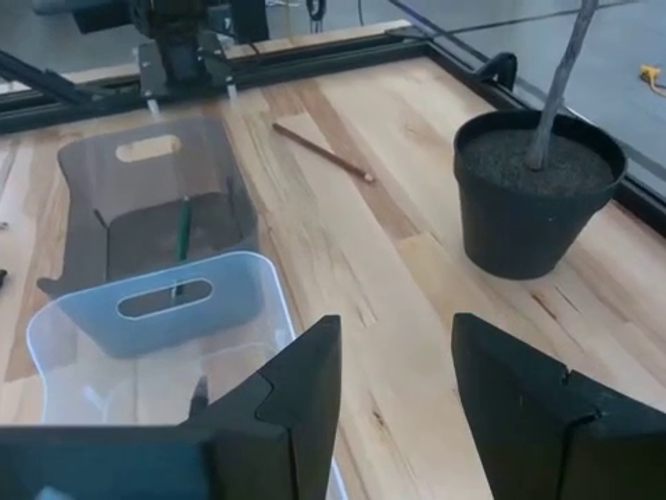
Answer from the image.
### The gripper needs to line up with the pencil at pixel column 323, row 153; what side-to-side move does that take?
left 1.8in

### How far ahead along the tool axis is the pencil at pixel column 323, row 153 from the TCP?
16.7in

